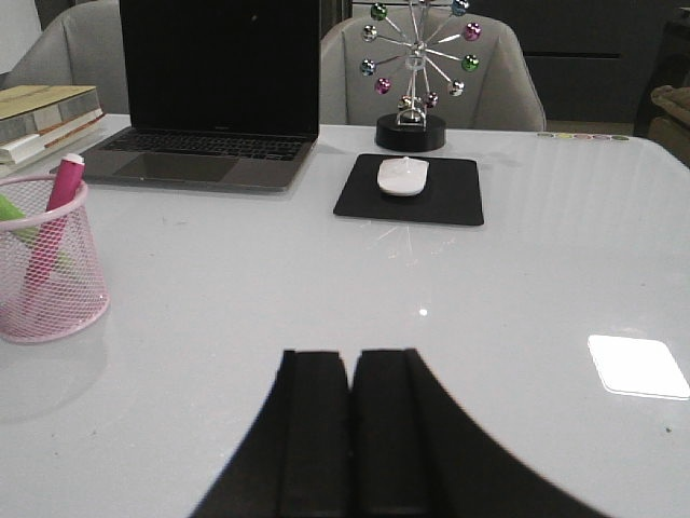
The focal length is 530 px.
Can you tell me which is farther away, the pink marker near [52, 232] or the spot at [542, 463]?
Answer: The pink marker near [52, 232].
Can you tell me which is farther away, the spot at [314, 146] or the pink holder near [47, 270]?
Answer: The spot at [314, 146].
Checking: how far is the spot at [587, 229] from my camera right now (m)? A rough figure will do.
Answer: 0.56 m.
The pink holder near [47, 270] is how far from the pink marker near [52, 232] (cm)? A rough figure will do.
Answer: 3 cm.
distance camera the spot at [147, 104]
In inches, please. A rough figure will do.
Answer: 33 in.
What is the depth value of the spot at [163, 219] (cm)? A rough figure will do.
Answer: 57 cm.
